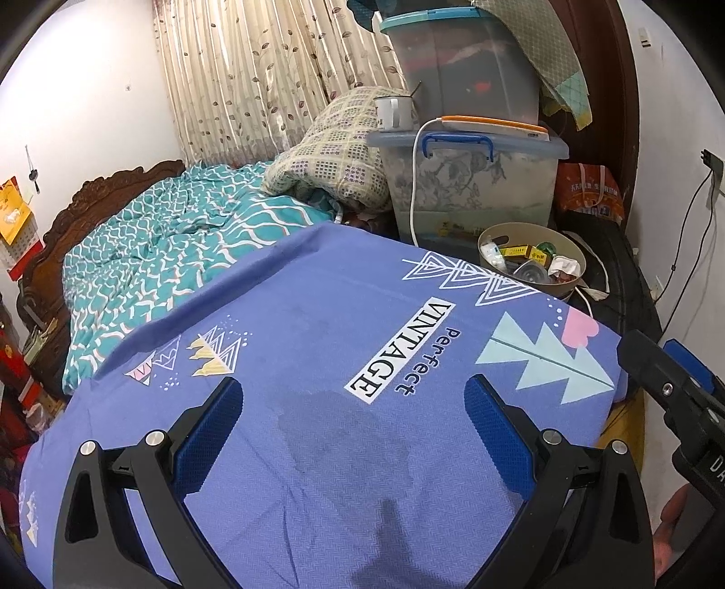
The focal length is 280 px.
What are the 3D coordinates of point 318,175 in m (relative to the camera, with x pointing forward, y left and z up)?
(0.668, 0.097, 0.335)

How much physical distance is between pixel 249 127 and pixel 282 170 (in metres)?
1.11

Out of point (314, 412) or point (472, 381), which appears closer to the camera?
point (472, 381)

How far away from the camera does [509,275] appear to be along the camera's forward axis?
381 mm

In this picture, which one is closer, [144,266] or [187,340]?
[187,340]

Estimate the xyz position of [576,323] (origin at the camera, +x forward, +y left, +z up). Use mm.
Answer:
(262, -270, -24)

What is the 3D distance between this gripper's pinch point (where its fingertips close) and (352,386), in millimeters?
160

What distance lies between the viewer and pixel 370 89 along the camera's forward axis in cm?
84.1

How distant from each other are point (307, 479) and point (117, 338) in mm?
572

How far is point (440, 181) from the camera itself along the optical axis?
565mm

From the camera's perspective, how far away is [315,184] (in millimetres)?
691

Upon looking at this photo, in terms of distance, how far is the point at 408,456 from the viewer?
210 millimetres

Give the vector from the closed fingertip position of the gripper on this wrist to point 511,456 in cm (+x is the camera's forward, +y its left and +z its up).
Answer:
(-6.3, -4.9, -1.3)

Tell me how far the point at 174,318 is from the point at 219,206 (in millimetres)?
839

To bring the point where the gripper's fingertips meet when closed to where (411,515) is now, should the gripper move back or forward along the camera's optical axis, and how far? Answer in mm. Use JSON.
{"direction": "forward", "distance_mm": 38}

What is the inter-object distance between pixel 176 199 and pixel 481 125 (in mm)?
1820

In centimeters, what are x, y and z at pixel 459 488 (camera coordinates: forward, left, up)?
(17.7, -8.3, -14.8)

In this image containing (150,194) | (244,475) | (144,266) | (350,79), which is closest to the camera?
(244,475)

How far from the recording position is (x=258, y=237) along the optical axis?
2.189ft

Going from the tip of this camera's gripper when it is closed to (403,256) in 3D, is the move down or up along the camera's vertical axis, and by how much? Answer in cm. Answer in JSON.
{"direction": "up", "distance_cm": 11.6}

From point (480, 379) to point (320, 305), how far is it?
326 mm

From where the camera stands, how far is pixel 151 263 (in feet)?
2.70

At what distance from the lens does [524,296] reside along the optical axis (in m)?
0.32

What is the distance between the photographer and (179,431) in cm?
6.9

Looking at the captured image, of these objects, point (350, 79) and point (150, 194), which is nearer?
point (350, 79)

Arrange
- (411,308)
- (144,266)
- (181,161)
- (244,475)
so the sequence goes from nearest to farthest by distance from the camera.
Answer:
(244,475)
(411,308)
(144,266)
(181,161)

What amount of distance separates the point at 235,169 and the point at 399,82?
1315 millimetres
